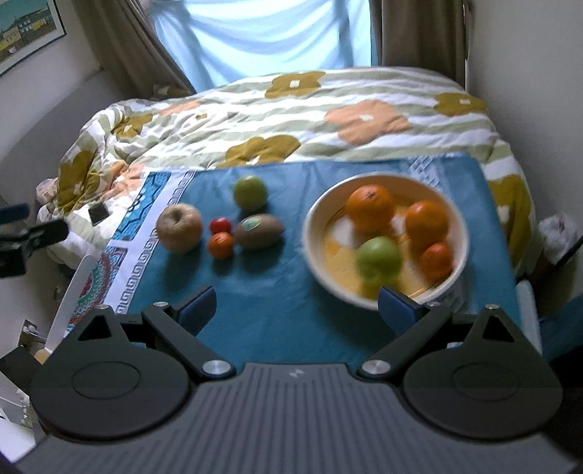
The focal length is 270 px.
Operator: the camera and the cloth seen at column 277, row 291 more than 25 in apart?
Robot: no
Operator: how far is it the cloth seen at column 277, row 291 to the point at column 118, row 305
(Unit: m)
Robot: ~0.260 m
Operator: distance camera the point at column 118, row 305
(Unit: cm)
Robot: The depth is 34.9 cm.
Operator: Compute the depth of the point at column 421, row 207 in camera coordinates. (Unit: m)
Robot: Maybe 0.301 m.
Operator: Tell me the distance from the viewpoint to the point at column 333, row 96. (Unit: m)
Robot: Roughly 1.020 m from the viewpoint.
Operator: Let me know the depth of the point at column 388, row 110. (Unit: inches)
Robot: 35.1 in or so.
